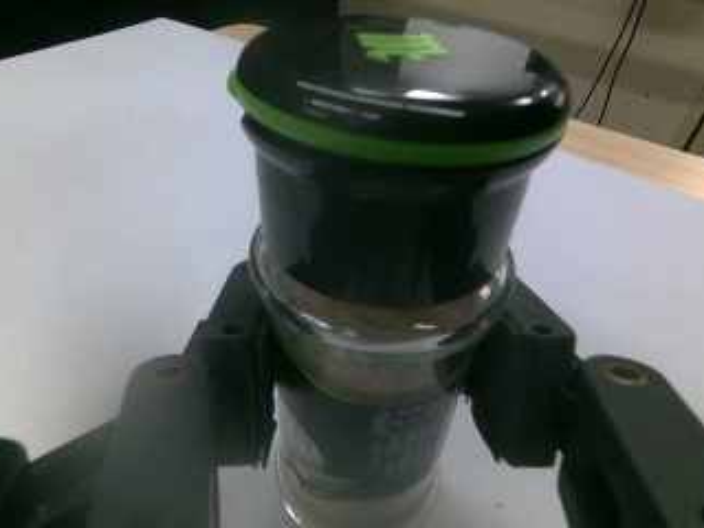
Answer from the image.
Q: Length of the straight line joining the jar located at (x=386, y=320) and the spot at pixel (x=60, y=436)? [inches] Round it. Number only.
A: 5
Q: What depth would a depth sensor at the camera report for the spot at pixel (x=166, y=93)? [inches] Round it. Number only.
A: 12
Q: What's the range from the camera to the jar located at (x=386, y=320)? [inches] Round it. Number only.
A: 2
